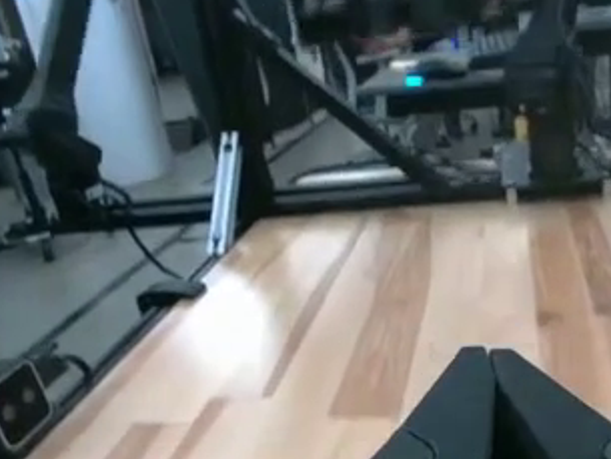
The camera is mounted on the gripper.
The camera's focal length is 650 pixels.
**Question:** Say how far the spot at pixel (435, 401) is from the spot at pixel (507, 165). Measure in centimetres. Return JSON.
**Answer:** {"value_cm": 67.9}

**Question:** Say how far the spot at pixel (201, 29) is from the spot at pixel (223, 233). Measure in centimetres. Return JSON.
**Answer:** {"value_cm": 22.6}

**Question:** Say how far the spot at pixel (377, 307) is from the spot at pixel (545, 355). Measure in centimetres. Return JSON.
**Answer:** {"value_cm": 15.7}

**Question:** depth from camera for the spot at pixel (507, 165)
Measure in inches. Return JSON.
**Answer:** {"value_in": 28.3}

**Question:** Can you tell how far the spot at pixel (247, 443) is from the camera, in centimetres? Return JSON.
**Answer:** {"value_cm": 39.5}

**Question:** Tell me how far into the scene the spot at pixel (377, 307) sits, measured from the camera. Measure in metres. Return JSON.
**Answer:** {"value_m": 0.532}

